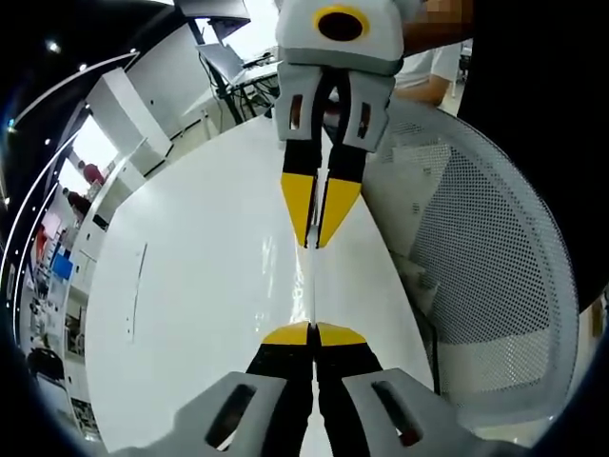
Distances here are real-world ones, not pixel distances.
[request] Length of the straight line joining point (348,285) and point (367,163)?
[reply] 20.2 cm
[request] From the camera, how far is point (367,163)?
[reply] 32.1 cm
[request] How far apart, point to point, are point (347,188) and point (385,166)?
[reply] 18.5 cm
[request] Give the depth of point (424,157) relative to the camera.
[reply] 22.1 cm
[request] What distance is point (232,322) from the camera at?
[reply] 27.1 cm
